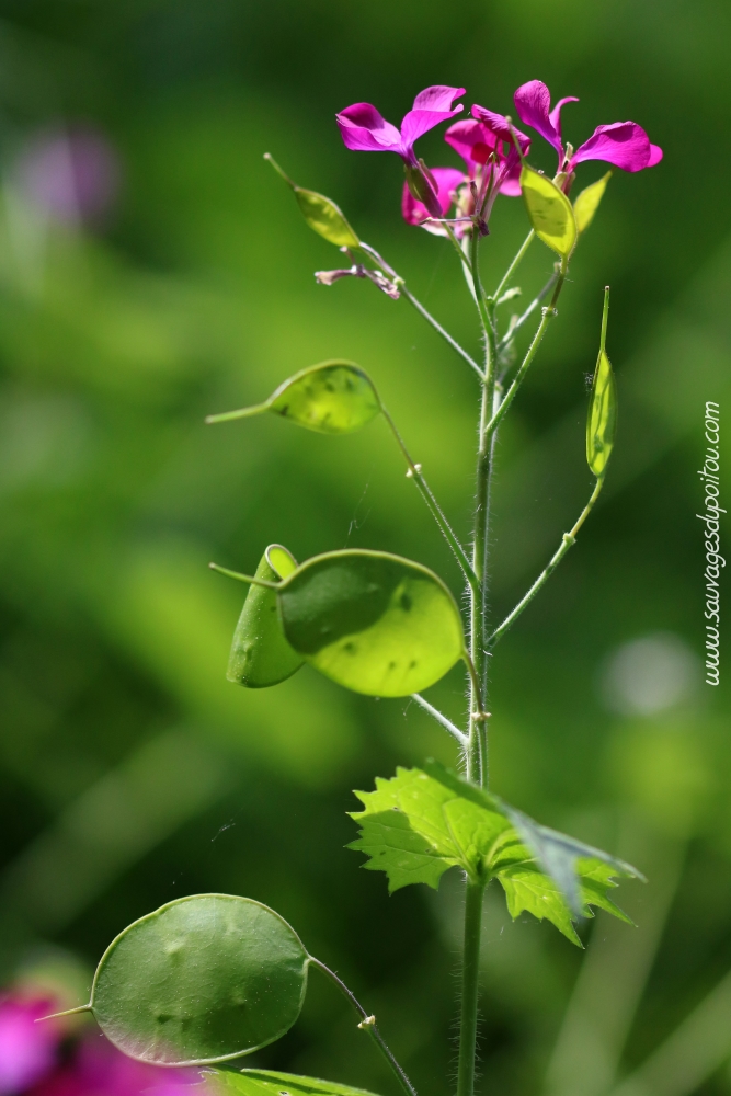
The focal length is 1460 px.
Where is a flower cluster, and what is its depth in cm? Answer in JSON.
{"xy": [483, 152], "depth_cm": 28.2}
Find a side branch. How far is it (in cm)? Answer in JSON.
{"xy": [433, 504], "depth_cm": 25.2}
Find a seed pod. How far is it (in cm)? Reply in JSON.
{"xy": [263, 629], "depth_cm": 26.3}
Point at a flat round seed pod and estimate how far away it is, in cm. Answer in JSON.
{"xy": [201, 982], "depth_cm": 25.6}
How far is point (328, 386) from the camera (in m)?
0.238
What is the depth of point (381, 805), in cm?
26.0
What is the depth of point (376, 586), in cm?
23.2
